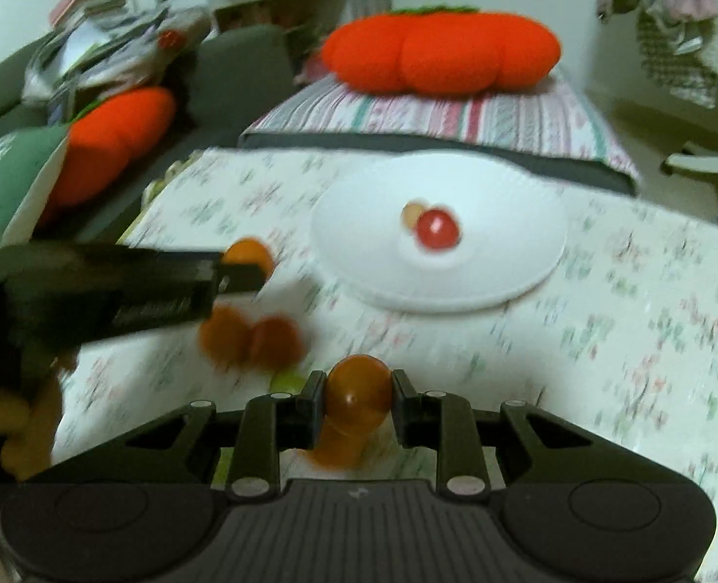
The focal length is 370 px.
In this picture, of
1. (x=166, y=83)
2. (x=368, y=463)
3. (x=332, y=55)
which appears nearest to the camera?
(x=368, y=463)

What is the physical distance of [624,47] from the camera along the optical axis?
3.496 ft

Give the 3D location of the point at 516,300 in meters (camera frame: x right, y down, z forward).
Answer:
(0.122, 0.007, 0.267)

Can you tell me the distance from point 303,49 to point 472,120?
1.60 meters

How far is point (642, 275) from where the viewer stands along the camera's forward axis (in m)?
0.26

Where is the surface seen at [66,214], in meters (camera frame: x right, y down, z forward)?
(-0.432, -0.115, 0.404)

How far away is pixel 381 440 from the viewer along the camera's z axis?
0.667ft

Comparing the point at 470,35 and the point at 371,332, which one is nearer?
the point at 371,332

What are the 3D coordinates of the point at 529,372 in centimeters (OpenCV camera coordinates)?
(11.4, 5.4, 22.2)

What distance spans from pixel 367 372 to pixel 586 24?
1.91 m

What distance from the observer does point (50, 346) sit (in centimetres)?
8.1

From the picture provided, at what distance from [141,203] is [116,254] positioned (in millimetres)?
345

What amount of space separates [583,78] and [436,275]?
1.78 metres

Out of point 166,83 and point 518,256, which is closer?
point 518,256

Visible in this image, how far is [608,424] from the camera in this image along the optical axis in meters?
0.18

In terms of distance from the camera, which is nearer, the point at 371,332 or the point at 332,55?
the point at 371,332

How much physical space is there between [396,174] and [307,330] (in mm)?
184

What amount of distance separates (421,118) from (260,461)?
444 mm

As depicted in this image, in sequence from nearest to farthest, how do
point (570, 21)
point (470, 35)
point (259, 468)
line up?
1. point (259, 468)
2. point (470, 35)
3. point (570, 21)

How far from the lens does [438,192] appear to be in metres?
0.35

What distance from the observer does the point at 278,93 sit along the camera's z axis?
24.45 inches

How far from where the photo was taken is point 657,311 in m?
0.23

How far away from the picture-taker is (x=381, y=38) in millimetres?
393
